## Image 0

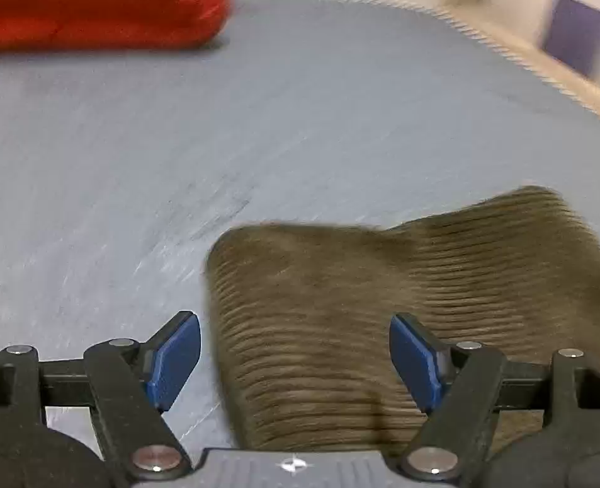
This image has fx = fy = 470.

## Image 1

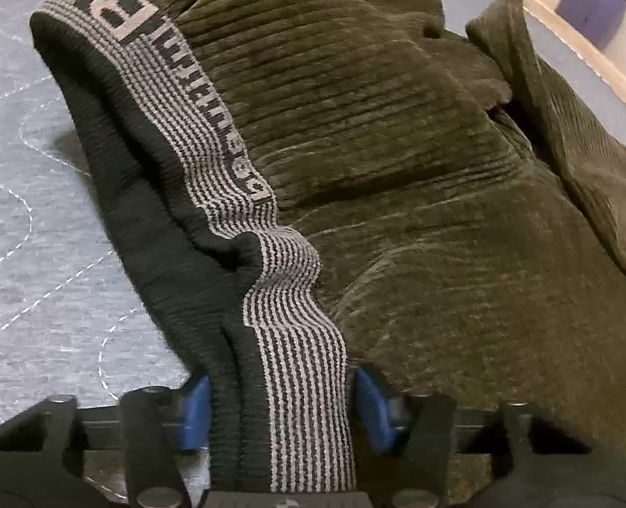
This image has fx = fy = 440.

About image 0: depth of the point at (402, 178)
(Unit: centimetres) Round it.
48cm

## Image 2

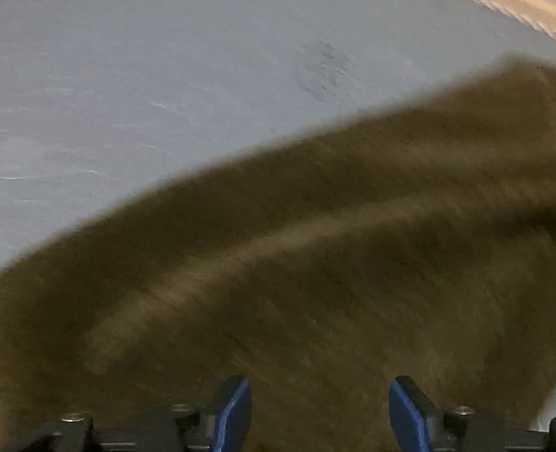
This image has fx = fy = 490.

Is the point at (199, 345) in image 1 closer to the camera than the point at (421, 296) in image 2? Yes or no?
Yes

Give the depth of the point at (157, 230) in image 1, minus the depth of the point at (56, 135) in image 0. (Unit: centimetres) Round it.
-26cm

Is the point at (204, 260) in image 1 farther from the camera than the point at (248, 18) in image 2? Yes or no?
No

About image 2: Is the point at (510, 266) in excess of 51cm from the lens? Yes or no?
No

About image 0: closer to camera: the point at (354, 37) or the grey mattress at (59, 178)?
The grey mattress at (59, 178)

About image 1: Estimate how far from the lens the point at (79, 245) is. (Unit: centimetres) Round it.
16cm

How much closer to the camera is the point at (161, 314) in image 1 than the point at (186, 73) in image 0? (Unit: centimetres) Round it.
45cm

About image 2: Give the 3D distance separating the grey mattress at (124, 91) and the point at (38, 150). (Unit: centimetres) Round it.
11cm

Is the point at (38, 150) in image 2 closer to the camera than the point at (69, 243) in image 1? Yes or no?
No

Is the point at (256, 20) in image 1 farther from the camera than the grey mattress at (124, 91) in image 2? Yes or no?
No

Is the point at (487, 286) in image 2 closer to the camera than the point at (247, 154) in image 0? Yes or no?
Yes

